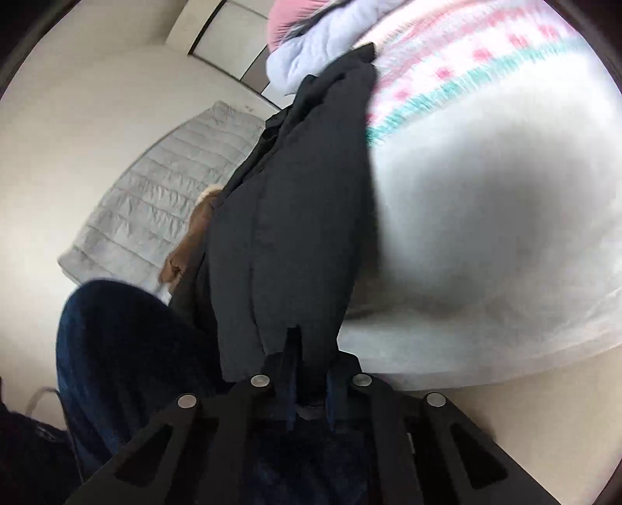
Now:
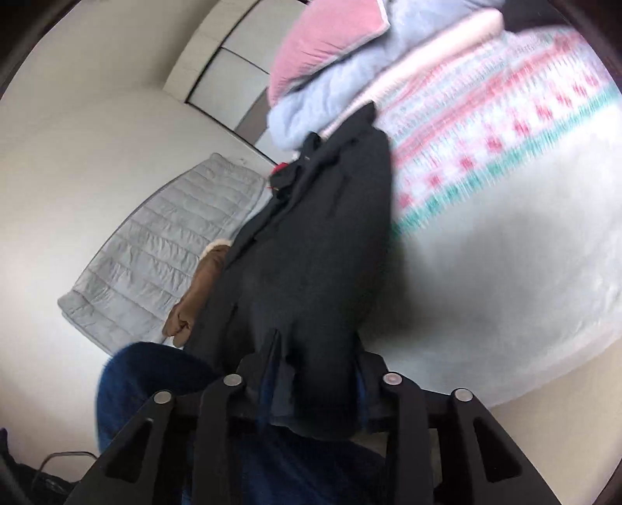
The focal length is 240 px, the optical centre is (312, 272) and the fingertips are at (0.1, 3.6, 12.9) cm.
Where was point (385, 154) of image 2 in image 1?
[367, 84]
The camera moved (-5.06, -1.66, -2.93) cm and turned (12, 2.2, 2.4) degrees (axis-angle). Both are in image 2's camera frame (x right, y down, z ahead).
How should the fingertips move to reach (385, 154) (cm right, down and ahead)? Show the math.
In image 1: (367, 84)
Lens distortion: large, but it mostly cancels out here
With the camera's turn undone = (367, 84) rotated by (-12, -2.2, -2.4) degrees = (345, 154)
Disparity in x = 345 - 385 = -40 px
Pixels from centre = 345 - 312 = 33 px
Depth = (focal length * move right - pixels from centre * move ahead) / disparity = (240 * (-5.06) - 33 * (-2.93)) / (-40) = (-1214.4 - (-96.69)) / (-40) = -1117.71 / (-40) = 27.9 cm
Right of the camera: about 9.6 cm
Down from the camera: about -15.7 cm
From the fingertips = (right, down, depth) - fingertips = (9.6, -15.7, 27.9) - (0.1, 3.6, 12.9) = (9.5, -19.3, 15.0) cm
Between the fingers? no
